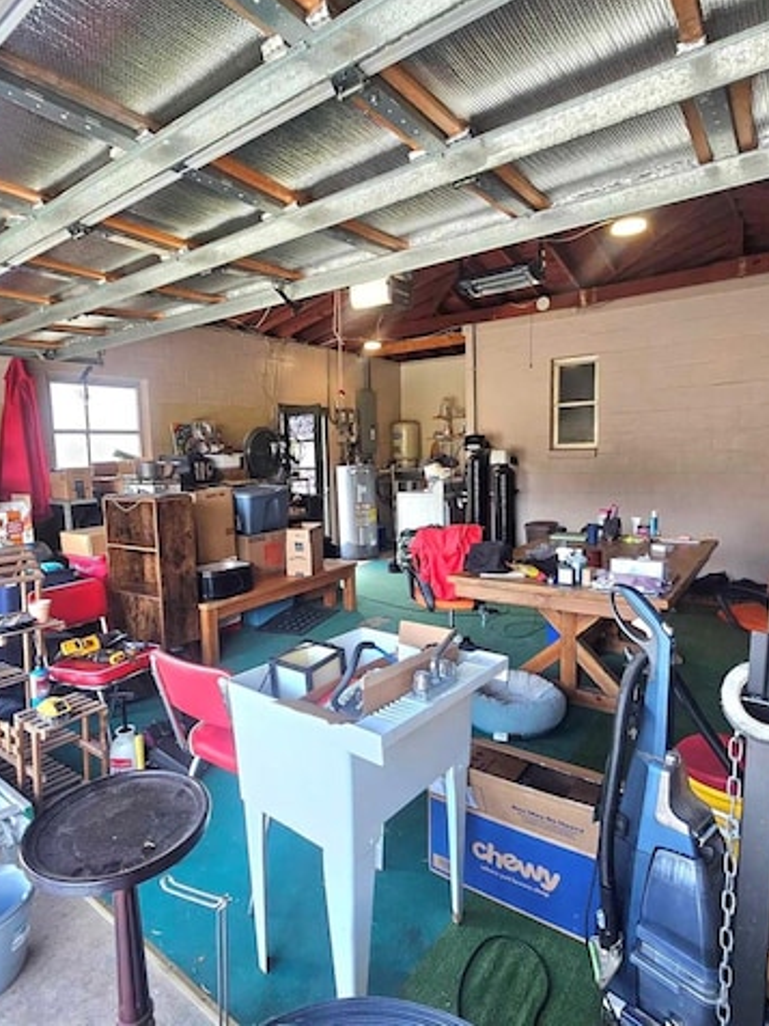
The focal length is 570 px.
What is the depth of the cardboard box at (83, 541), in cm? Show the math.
Edge pixels: (61, 545), (107, 540)
Physical size ~ 32.6 cm
Size in the image = sqrt((107 - 61)**2 + (545 - 540)**2) = 46 px
Depth = focal length * physical size / size in the image = 570 * 32.6 / 46 = 404.0 cm
